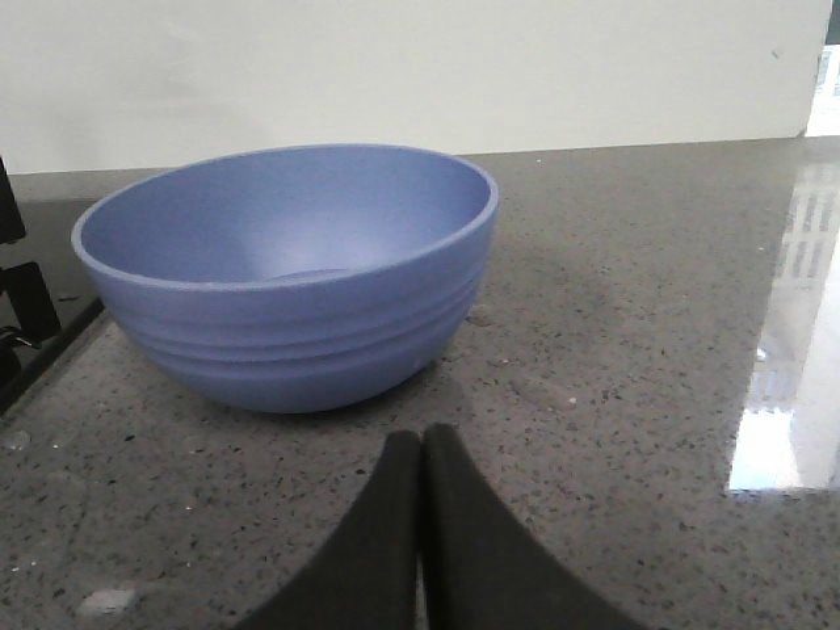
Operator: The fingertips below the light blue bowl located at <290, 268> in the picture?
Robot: Yes.
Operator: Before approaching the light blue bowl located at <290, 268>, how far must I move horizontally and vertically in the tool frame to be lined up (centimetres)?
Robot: The gripper should go 6.3 centimetres left and 2.3 centimetres down.
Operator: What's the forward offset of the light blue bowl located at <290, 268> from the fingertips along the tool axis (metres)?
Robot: Estimated 0.200 metres.
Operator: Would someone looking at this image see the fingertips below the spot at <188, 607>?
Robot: No.
